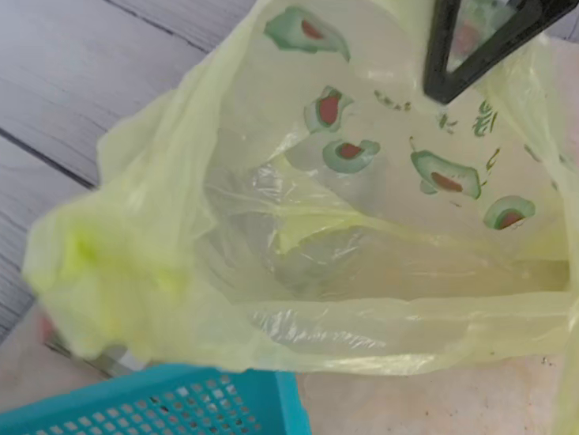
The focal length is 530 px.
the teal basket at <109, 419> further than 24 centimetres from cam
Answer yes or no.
yes
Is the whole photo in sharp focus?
No, parts of it are soft and blurry, such as the bunched plastic on the left.
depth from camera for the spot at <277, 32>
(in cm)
29.9 centimetres
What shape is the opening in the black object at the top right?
The opening looks roughly triangular.
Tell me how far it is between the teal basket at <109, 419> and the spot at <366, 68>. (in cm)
29.2 centimetres
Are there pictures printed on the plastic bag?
Yes, the bag has green and reddish-brown pictures printed on it.
